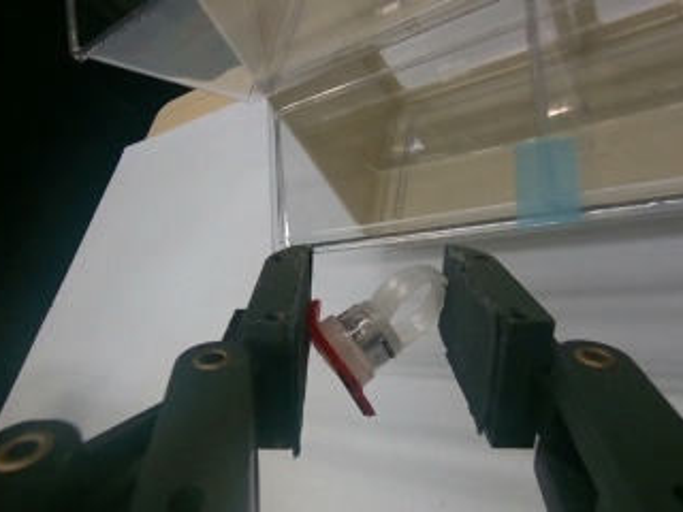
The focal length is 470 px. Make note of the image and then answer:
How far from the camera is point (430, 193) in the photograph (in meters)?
0.30

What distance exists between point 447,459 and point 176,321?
0.27 meters

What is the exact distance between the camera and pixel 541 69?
17.2 cm

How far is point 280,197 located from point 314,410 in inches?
5.31

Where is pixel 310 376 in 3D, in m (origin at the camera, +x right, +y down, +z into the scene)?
(-0.020, 0.077, 0.298)

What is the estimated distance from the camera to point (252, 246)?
0.39m

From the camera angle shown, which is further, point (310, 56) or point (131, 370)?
point (131, 370)

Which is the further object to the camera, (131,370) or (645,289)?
(131,370)

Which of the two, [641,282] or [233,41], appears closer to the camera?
[233,41]

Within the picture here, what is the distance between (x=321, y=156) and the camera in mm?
268

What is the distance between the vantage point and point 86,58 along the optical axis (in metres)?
0.16

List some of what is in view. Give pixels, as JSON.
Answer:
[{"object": "small ring", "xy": [387, 325]}]

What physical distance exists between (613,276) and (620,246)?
1.6 centimetres

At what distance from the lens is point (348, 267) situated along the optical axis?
319 mm

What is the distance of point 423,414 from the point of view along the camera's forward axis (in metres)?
0.24

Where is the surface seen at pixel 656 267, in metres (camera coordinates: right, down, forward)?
(0.144, 0.005, 0.212)

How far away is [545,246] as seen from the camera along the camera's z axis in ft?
0.81

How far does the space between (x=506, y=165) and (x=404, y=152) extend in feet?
0.25
